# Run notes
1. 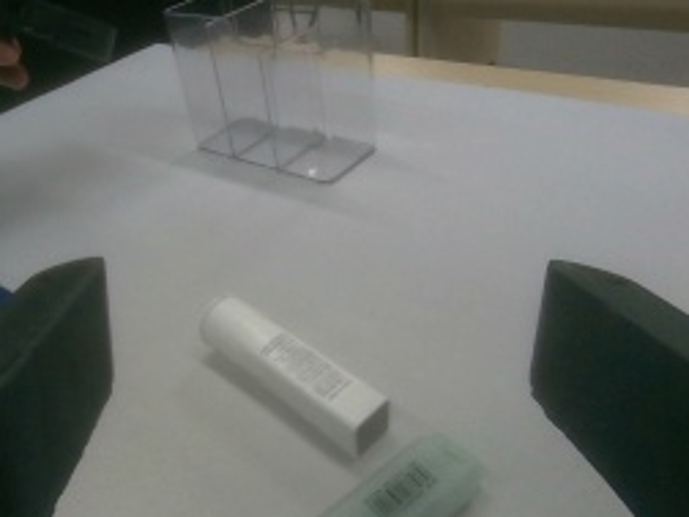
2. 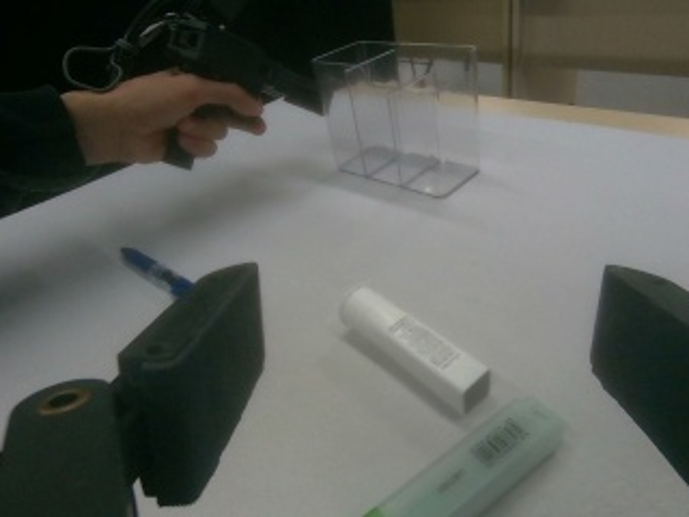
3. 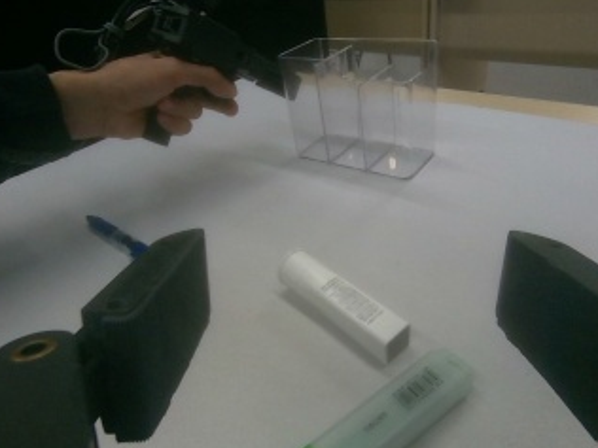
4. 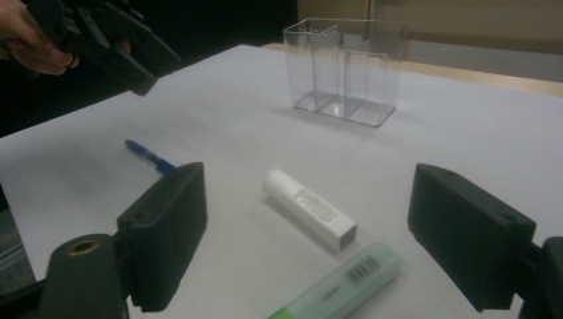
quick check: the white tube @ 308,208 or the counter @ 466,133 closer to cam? The white tube.
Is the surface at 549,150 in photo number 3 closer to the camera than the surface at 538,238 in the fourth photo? No.
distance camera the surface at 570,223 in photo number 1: ~329 millimeters.
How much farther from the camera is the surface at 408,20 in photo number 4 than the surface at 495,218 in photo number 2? 1211 millimeters.
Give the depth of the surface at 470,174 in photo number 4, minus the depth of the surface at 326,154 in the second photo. -225 millimeters.
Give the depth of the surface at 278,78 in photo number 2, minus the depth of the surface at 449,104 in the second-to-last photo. -90 millimeters.
